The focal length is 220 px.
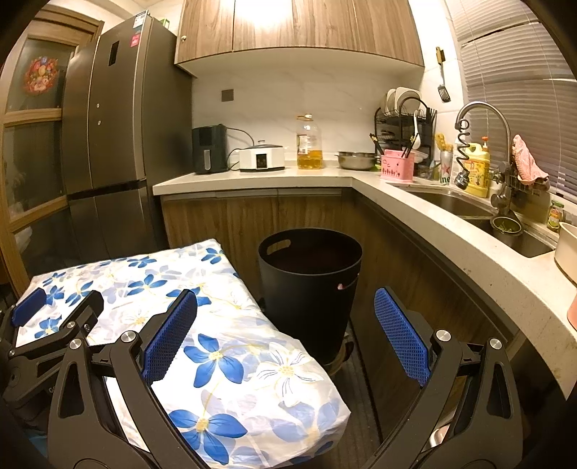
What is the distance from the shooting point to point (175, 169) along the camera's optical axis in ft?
3.932

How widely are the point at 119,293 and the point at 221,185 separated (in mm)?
691

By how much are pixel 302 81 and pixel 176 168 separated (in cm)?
102.4

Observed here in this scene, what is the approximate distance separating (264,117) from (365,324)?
54.17 inches

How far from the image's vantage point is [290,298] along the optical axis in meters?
0.390

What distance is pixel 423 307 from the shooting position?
1.341ft

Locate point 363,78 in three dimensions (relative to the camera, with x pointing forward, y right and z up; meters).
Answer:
(1.237, 0.562, 1.088)

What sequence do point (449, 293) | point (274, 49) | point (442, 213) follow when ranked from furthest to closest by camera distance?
point (274, 49), point (442, 213), point (449, 293)

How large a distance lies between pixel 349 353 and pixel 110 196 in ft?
4.135

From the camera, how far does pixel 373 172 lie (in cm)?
118.0

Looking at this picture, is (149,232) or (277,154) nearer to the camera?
(149,232)

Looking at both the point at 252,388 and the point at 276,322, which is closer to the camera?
the point at 252,388

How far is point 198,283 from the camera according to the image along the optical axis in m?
0.474

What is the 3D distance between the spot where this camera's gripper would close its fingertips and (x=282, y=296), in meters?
0.283

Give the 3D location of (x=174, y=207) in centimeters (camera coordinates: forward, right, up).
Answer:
(101.7, -56.9, 10.9)

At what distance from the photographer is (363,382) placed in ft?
2.468

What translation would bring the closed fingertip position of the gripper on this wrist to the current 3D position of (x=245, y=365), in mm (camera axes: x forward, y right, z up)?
(139, -59, -159)

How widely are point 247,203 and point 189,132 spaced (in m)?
0.824

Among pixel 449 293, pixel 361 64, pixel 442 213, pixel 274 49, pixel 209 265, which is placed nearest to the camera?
pixel 449 293

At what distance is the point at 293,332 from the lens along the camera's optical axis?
1.393 feet

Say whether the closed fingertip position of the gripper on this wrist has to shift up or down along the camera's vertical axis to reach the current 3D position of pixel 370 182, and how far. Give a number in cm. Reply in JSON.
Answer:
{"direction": "up", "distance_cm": 21.4}

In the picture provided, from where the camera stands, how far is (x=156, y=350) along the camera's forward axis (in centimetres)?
6.7

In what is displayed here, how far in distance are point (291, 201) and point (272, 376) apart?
822 mm

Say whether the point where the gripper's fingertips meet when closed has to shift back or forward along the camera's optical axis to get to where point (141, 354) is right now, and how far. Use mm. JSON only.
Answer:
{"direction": "back", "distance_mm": 68}

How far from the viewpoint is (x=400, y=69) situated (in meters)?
1.026

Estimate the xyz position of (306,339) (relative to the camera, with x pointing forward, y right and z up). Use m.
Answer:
(0.432, 0.044, -0.237)

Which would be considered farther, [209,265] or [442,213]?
[209,265]
